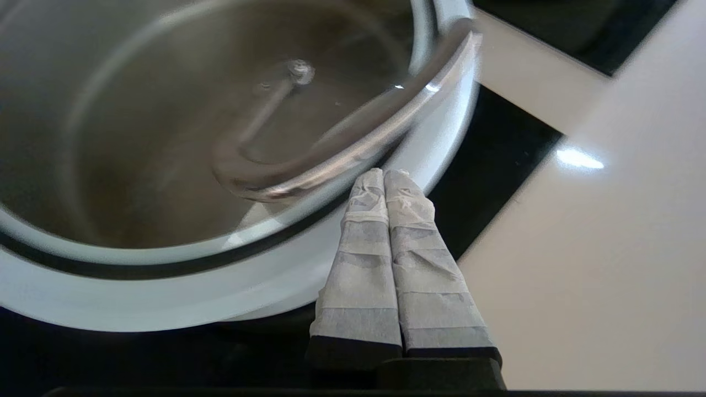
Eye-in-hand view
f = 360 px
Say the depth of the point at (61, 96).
around 294 mm
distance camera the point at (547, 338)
around 260 mm
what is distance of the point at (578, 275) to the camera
around 282 mm
